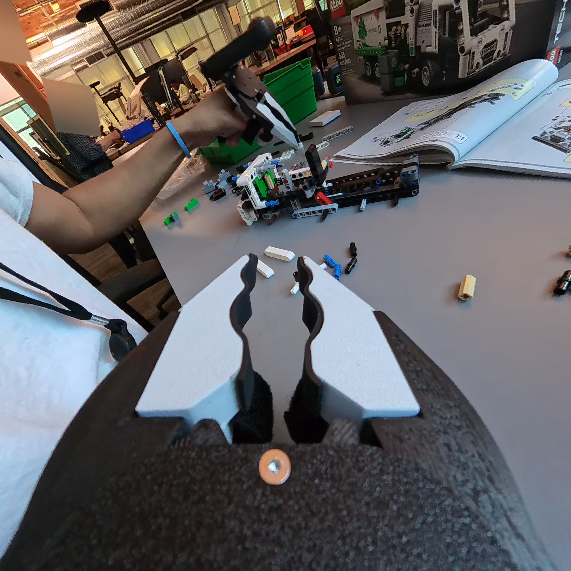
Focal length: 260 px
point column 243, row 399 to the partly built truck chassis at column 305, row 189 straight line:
257mm
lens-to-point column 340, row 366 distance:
74mm
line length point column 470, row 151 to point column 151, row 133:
2851mm
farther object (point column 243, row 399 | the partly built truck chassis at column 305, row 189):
the partly built truck chassis at column 305, row 189
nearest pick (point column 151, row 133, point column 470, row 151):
point column 470, row 151
